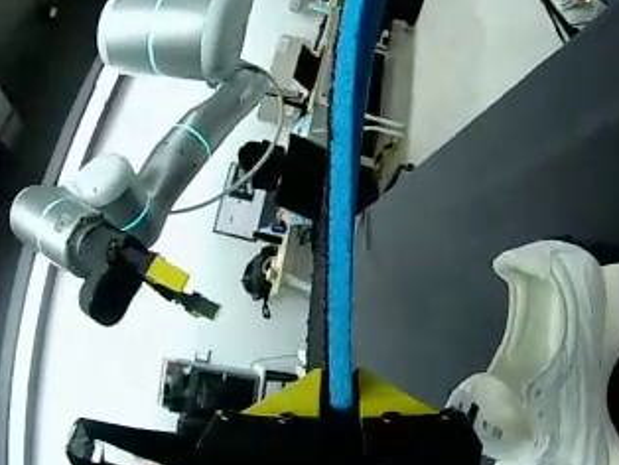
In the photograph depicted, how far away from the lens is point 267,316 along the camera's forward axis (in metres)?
3.108

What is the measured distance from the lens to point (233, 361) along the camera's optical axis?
3.052 metres

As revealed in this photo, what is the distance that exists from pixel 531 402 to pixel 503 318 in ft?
0.737

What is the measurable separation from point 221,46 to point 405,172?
250.7 cm

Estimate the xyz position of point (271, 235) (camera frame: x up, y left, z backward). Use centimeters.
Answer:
(-2.3, 28.2, -304.4)

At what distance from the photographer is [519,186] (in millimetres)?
466

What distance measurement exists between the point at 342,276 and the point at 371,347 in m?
0.792

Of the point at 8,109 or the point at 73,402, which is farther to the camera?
the point at 73,402

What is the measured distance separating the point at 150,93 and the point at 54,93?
899 mm

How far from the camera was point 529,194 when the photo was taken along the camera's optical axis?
44.3 cm

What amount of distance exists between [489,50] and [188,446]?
9.209ft

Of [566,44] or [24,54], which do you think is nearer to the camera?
[566,44]

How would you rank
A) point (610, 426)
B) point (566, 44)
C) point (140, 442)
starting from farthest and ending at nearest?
1. point (140, 442)
2. point (566, 44)
3. point (610, 426)

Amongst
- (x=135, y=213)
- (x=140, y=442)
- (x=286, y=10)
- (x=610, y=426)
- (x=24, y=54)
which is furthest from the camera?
(x=286, y=10)

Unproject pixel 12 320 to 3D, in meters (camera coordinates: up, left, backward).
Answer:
(-0.656, 2.166, -2.420)

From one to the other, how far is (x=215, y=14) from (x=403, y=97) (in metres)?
3.126

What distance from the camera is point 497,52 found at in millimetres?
1889

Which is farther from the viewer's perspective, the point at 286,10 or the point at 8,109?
the point at 286,10

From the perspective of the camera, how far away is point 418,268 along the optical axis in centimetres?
70.7

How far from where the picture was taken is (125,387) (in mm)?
2841

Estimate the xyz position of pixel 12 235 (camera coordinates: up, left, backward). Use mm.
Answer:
(-51, 2280, -2603)

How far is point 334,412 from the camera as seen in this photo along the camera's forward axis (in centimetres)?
9.7

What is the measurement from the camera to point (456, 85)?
234.4 centimetres
